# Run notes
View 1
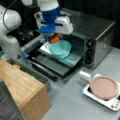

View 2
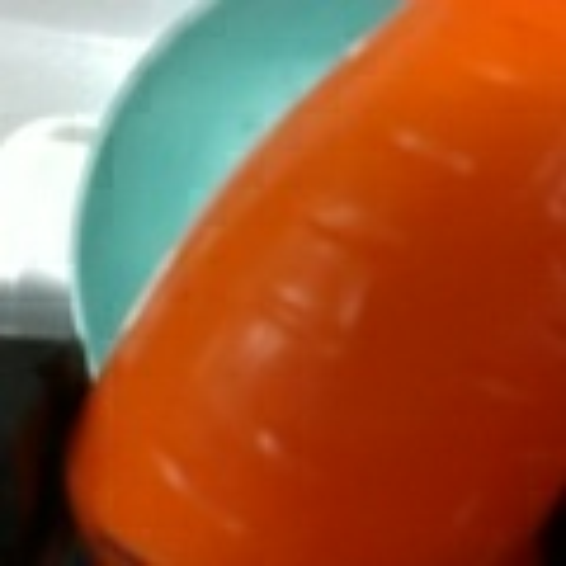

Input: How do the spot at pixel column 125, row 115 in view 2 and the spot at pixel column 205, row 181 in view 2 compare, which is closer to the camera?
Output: The spot at pixel column 125, row 115 in view 2 is nearer the lens.
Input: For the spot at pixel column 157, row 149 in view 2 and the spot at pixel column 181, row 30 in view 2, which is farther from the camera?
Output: Looks like the spot at pixel column 157, row 149 in view 2.
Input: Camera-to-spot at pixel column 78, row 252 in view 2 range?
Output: Roughly 14.2 centimeters from the viewpoint.
